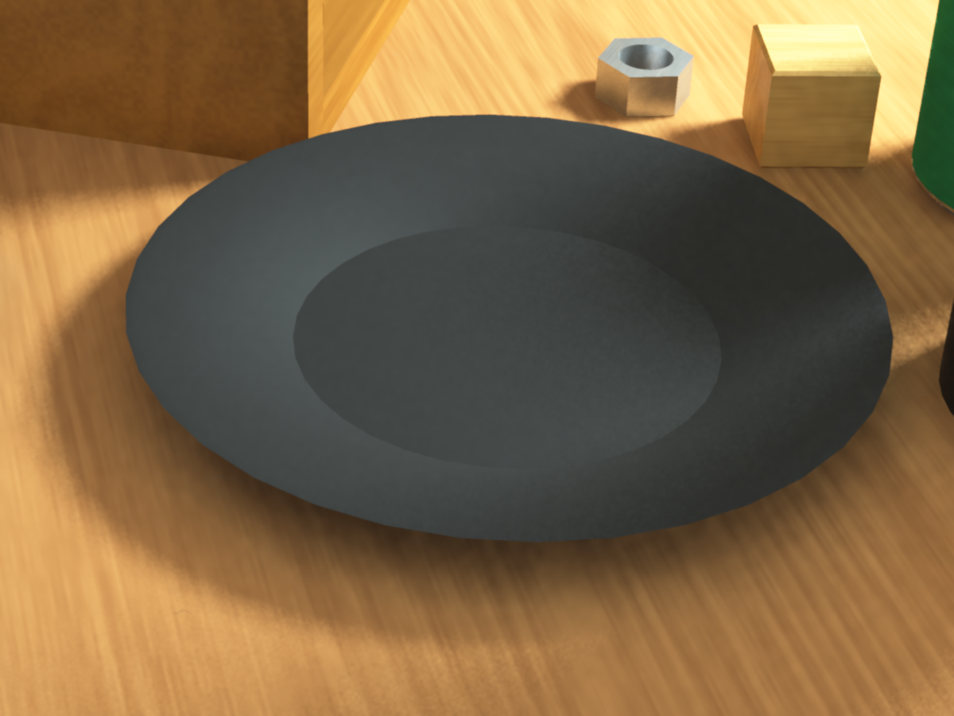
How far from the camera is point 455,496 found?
1.593 ft

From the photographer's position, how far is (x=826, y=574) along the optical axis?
48.7cm

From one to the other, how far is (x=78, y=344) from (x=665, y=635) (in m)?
0.174

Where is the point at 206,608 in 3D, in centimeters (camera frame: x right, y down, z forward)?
(-5.8, 5.4, 47.0)

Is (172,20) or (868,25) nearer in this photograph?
(172,20)

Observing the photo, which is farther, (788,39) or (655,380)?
(788,39)

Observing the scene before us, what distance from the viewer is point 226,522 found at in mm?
494

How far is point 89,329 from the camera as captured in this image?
554mm

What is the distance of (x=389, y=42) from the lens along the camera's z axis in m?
0.693

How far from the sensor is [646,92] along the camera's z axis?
654 millimetres

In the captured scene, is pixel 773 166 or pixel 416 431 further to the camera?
pixel 773 166

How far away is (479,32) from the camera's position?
70.1cm

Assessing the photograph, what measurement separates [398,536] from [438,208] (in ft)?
0.435

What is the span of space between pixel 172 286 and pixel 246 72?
90 millimetres

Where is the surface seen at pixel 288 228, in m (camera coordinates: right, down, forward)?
(-0.050, -0.034, 0.579)

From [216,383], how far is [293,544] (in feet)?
0.162

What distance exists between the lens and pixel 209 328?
1.759 ft
